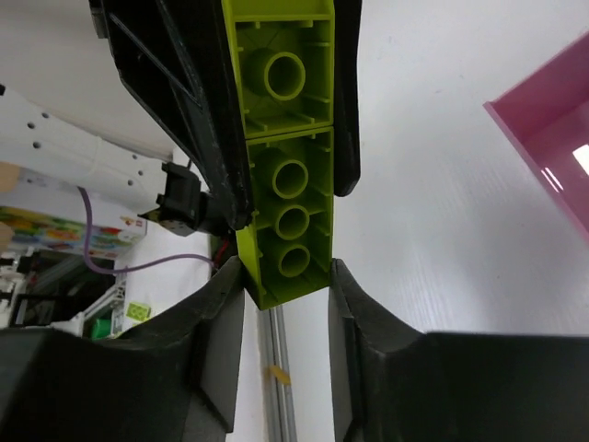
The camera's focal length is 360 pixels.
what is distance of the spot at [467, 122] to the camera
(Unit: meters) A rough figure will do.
0.34
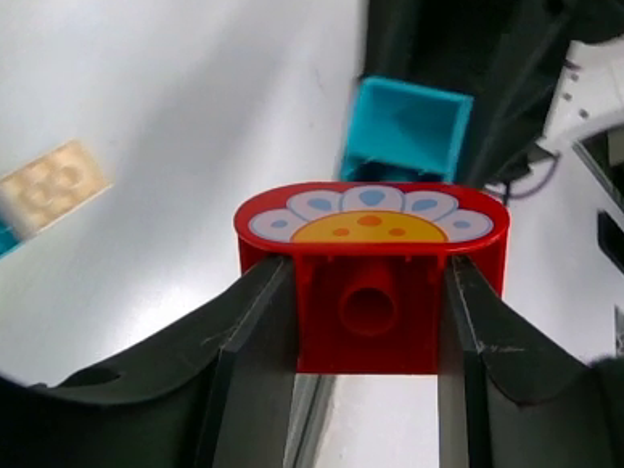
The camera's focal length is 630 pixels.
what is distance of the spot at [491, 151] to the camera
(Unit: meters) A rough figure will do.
0.21
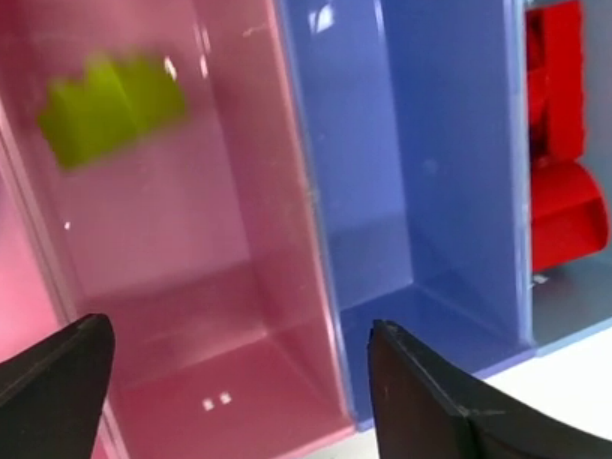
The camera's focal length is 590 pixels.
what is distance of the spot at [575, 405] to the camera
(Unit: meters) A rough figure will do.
0.35
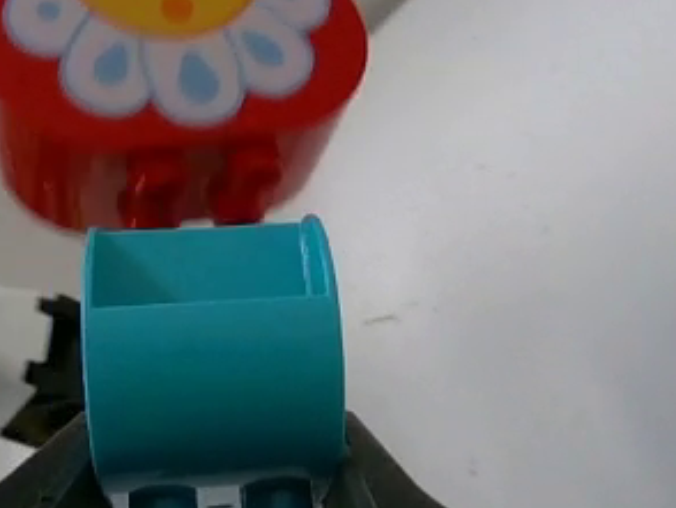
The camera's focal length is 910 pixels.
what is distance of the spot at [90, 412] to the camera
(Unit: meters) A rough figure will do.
0.11
